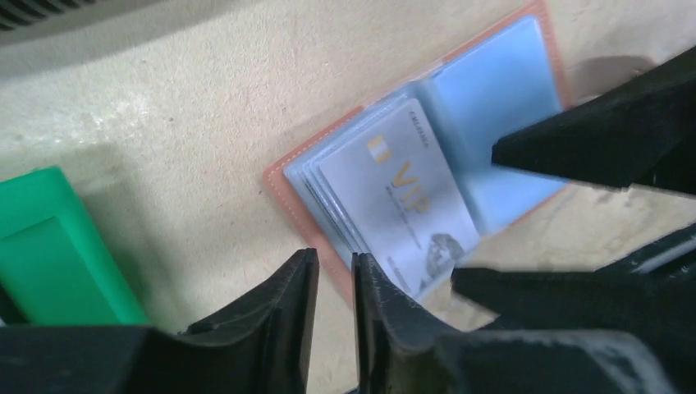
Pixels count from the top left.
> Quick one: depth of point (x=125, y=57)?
136 mm
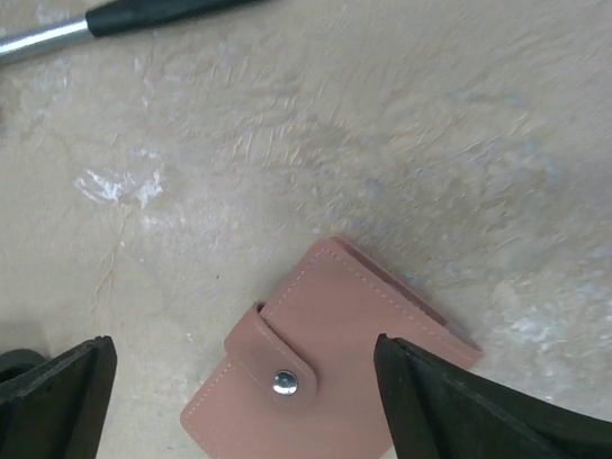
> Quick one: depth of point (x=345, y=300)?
184 mm
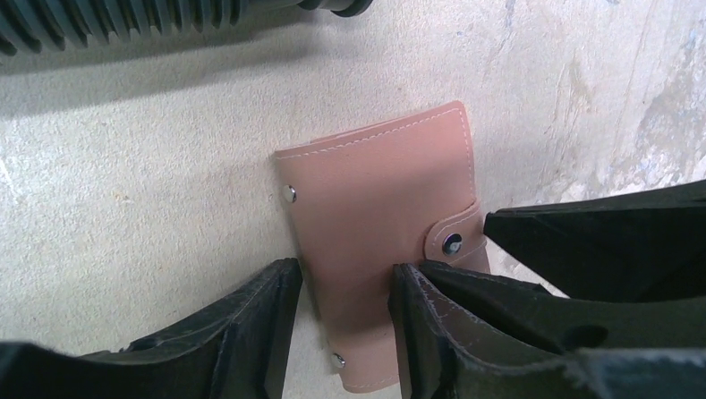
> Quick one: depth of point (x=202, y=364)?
63 mm
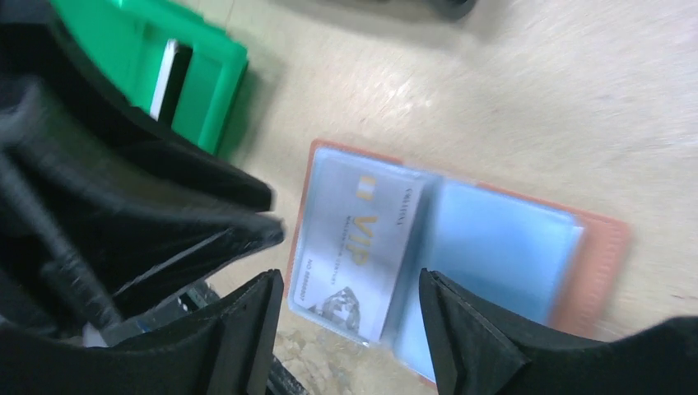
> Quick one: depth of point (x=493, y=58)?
163 mm
